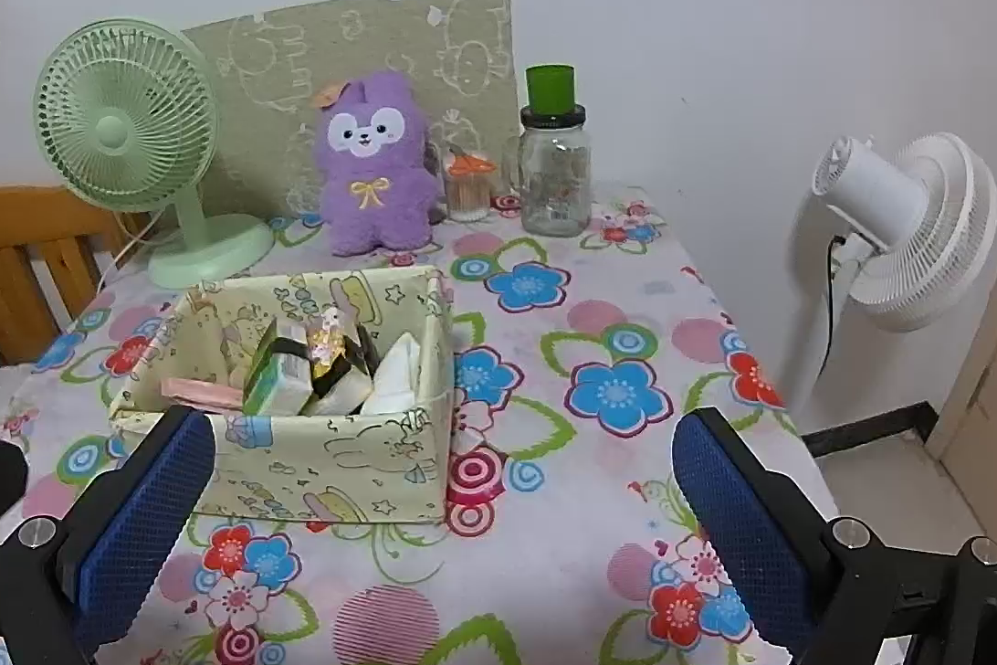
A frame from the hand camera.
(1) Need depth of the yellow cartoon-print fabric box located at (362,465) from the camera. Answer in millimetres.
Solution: Looks like 287 mm.
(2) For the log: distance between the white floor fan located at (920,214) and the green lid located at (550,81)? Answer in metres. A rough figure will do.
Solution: They're about 0.52 m apart.
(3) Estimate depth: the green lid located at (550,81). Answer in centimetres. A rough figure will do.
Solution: 56 cm, roughly.
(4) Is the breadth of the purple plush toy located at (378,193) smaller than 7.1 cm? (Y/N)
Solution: N
